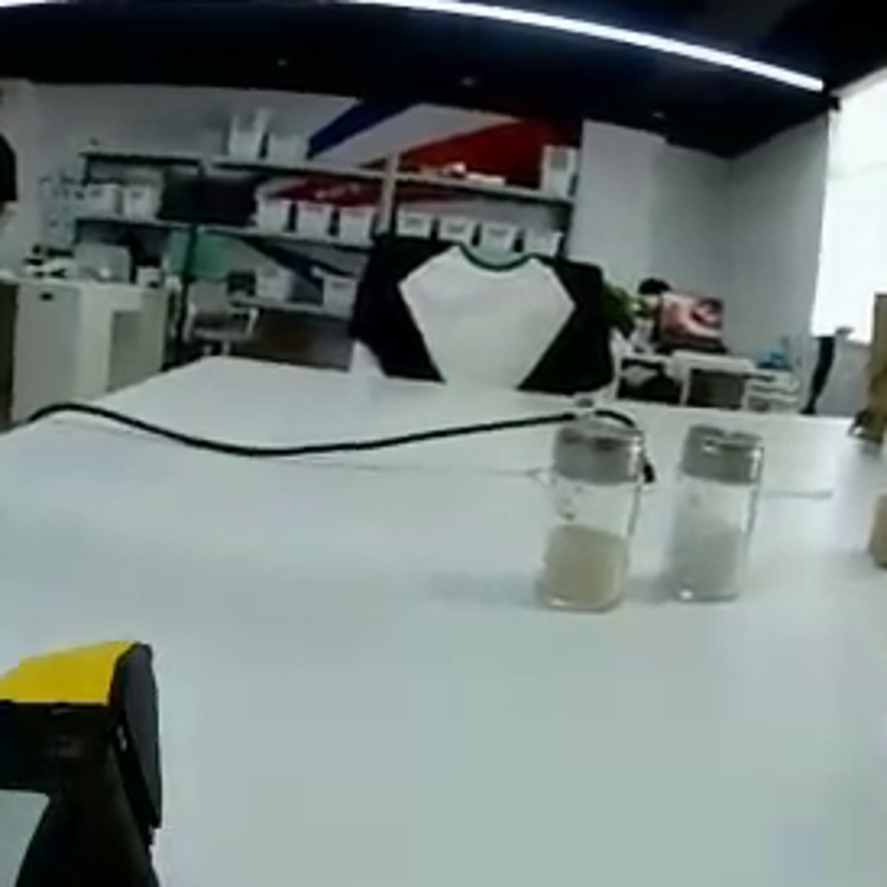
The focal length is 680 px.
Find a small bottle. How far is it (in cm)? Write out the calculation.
Position in the image: (594, 483)
Endpoints: (556, 510), (637, 519)
Apparent size = √((637 − 556)² + (519 − 510)²) = 81 px
Real size ≈ 4.0 cm
Depth = focal length × real size ÷ apparent size = 680 × 4.0 ÷ 81 = 33.6 cm
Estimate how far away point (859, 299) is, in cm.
354.2
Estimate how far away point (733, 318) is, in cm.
503.2
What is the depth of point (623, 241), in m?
5.188
